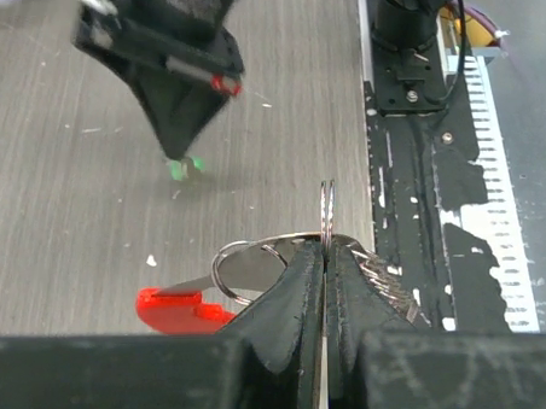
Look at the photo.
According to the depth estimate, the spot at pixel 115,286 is eighteen inches from the camera.
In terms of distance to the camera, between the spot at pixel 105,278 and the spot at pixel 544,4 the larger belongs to the spot at pixel 544,4.
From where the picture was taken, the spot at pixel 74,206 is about nineteen inches away.
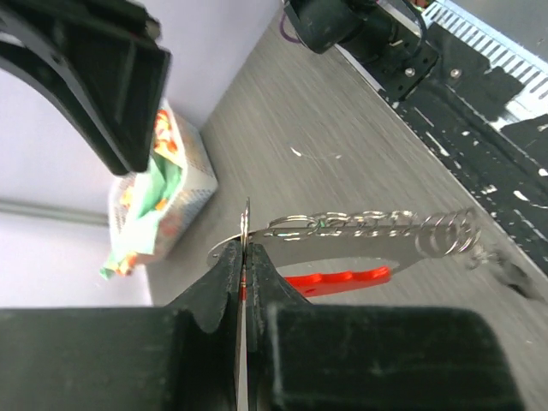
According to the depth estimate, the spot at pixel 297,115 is twenty-five inches from the camera.
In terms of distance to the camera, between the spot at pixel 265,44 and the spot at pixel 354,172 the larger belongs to the spot at pixel 265,44.
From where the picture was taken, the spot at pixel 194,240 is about thirty-one inches away.
